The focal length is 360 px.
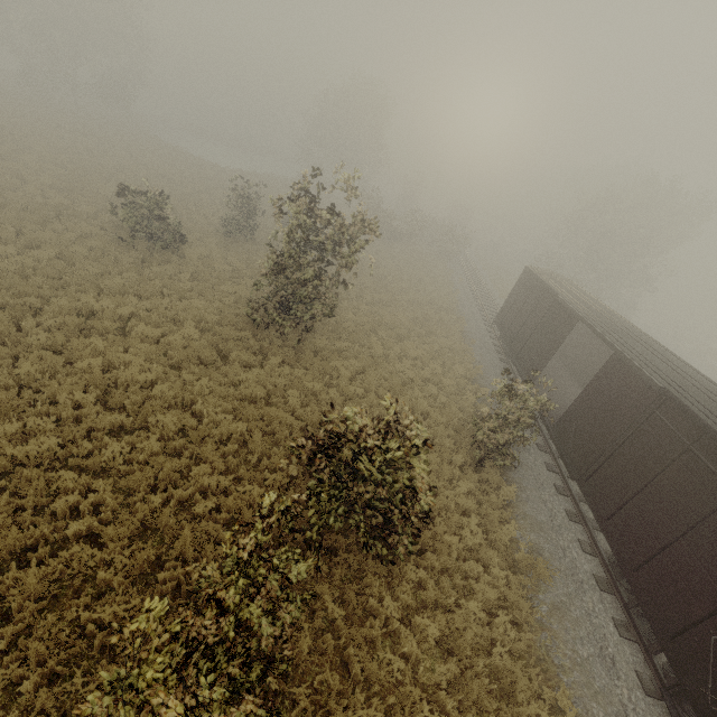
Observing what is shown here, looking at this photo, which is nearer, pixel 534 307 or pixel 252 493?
pixel 252 493

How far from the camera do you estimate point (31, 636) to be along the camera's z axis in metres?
5.36

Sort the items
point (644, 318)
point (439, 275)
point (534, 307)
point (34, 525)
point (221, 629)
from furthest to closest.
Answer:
1. point (644, 318)
2. point (439, 275)
3. point (534, 307)
4. point (34, 525)
5. point (221, 629)

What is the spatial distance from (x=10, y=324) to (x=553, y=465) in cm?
1791

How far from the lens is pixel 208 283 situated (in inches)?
667

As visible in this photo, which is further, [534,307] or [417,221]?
[417,221]

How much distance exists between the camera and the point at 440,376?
16.5 m

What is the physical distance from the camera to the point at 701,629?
6.54m

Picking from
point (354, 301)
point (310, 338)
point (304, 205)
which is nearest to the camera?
point (304, 205)

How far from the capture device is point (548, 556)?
972cm

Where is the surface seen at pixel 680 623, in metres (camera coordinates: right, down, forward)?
(6.19, 5.09, 6.89)

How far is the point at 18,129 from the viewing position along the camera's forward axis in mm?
26797

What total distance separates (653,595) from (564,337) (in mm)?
8974

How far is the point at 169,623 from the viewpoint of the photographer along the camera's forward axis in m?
6.27

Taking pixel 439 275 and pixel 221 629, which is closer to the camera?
pixel 221 629

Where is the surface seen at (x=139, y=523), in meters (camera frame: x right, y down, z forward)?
(-4.23, 3.19, 6.93)

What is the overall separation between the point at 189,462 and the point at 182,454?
0.92ft

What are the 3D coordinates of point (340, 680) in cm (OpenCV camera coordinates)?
(-33, 576, 641)

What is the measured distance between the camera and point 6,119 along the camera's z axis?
2855 cm

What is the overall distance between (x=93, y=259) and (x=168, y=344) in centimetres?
658
